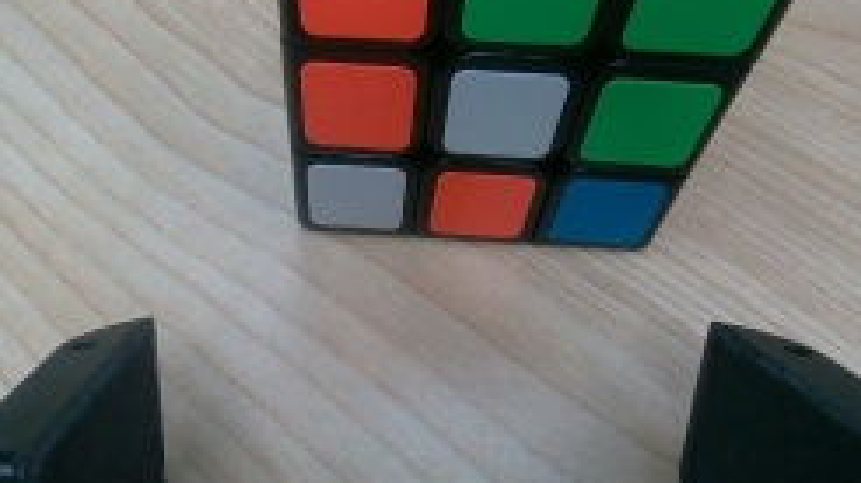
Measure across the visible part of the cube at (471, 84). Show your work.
Physical size ≈ 5.5 cm
Endpoints: (285, 84), (743, 84)
Size in pixels = 743 - 285 = 458 px
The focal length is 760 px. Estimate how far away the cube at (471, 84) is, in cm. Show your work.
Depth = focal length · physical size / size in pixels = 760 · 5.5 / 458 = 9.1 cm
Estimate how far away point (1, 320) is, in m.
0.116
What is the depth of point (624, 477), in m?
0.103
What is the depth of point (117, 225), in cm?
12.4
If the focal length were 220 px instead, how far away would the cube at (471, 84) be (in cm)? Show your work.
Depth = focal length · physical size / size in pixels = 220 · 5.5 / 458 = 2.6 cm
